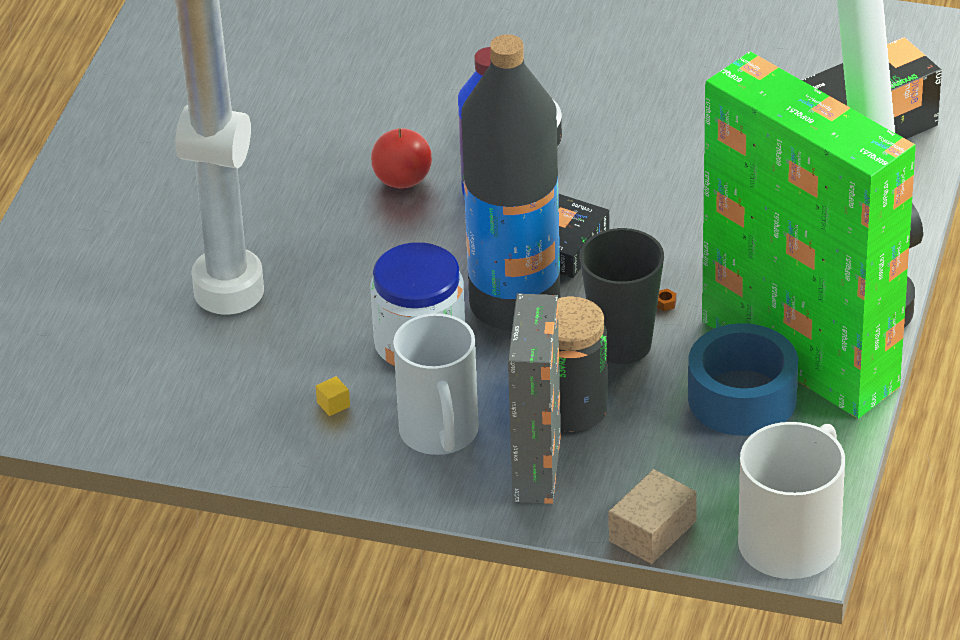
Depth reading at the box located at x=807, y=228?
about 3.32 m
Let me know the depth of the mug located at x=436, y=383.
about 3.33 m
How far back from the lens is the spot at x=246, y=123?
about 3.43 m
So how far away from us is the nut located at x=668, y=301 in this picture?
about 3.52 m
How far is the spot at x=518, y=155 from where the picture was taken?
about 3.37 m
